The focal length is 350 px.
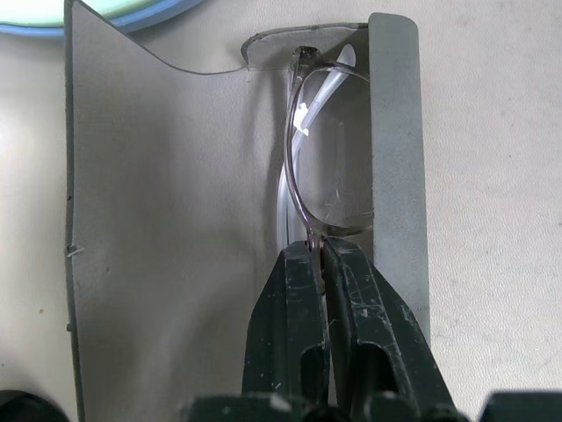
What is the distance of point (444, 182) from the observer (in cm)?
12.8

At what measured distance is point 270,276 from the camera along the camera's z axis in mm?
78

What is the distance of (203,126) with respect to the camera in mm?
131

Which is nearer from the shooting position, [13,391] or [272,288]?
[272,288]

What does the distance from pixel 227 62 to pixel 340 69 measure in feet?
0.150

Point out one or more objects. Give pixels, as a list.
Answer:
- clear-framed glasses (327, 166)
- grey case (166, 219)

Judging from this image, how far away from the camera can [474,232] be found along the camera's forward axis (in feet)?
0.412

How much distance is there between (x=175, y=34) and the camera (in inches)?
5.27

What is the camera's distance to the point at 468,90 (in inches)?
5.11

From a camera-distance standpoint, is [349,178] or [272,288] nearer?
[272,288]

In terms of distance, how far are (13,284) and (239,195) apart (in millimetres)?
97

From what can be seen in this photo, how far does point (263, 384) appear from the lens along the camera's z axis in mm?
57

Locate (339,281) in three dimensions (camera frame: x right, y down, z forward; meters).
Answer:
(0.012, 0.015, 0.073)

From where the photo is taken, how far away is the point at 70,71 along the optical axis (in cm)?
7.5

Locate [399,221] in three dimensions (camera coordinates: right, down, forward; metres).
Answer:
(0.035, 0.003, 0.102)

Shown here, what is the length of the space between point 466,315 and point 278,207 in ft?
0.256

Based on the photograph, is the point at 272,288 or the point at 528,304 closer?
the point at 272,288
